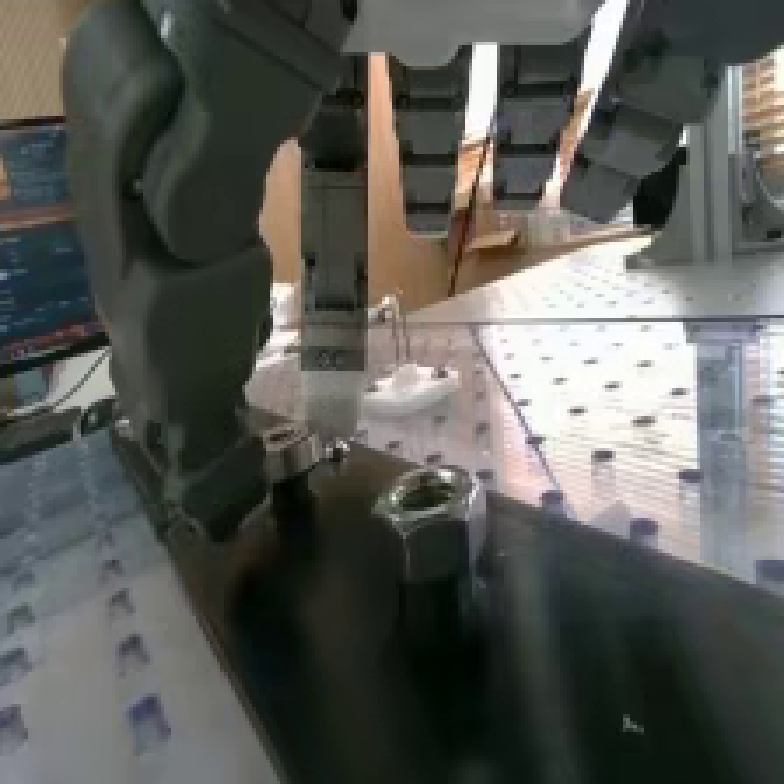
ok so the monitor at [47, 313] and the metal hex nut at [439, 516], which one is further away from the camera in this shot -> My answer is the monitor.
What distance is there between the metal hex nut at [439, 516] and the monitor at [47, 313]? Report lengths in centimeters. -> Looks like 100 centimeters.
